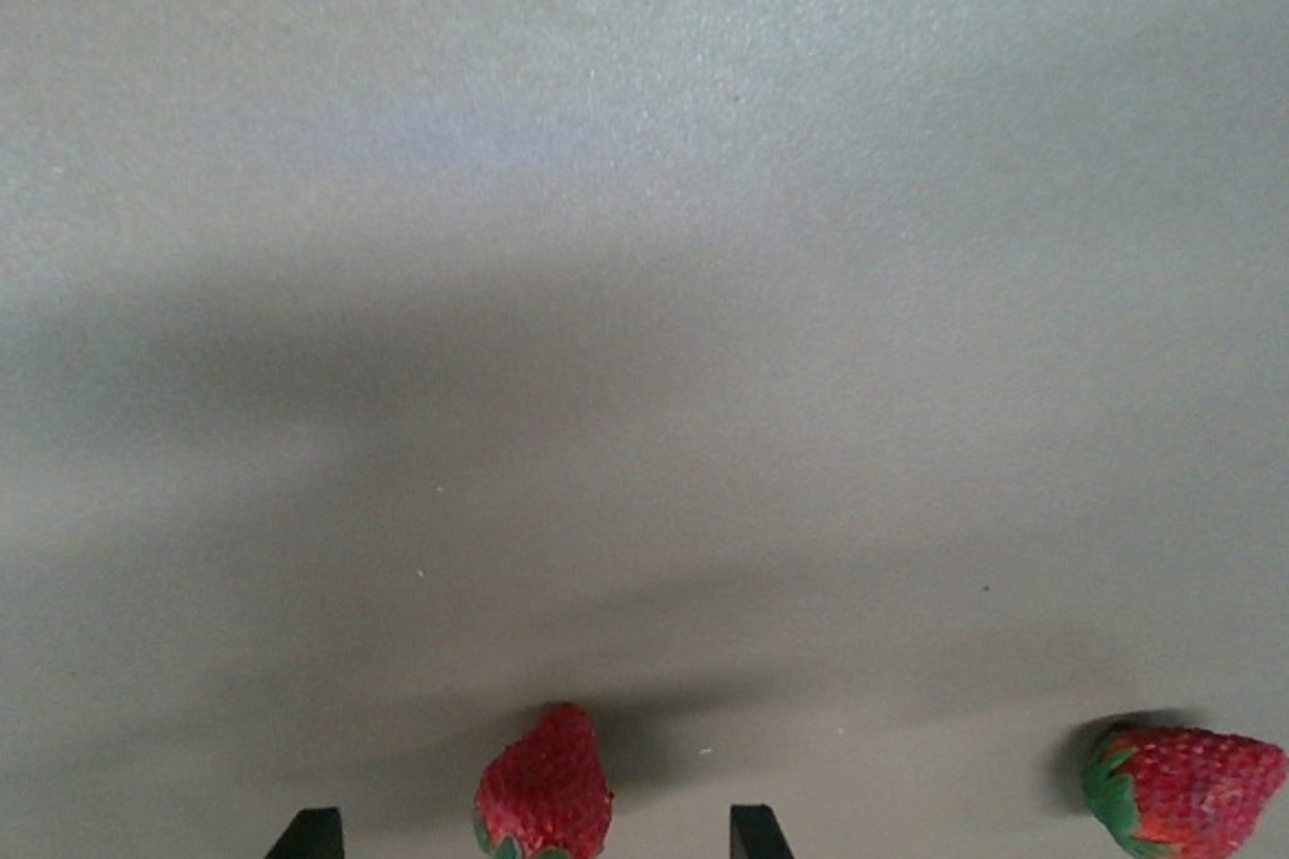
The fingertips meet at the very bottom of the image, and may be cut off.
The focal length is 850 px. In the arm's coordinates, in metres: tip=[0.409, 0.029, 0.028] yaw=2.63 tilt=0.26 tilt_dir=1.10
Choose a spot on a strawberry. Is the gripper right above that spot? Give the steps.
Strawberry: pixel (540, 798)
Where the gripper would land: (539, 792)
Gap right in the image ~ 0.000 m
Gap up in the image ~ -0.001 m
Image right, in the arm's axes = (cos(yaw), sin(yaw)) = (cos(2.63), sin(2.63)) = (-0.872, 0.490)
Image up, in the arm's axes = (-sin(yaw), cos(yaw)) = (-0.490, -0.872)
Move = gap right * image right + gap up * image up = 0.000 * (-0.872, 0.490) + (-0.001) * (-0.490, -0.872) = (0.000, 0.001) m
Target = tip + move = (0.409, 0.029) + (0.000, 0.001) = (0.409, 0.030) m
Length of the move = sqrt(0.000**2 + 0.001**2) = 0.001 m
Lined up (within 0.02 m)? 0.001 < 0.02, so yes
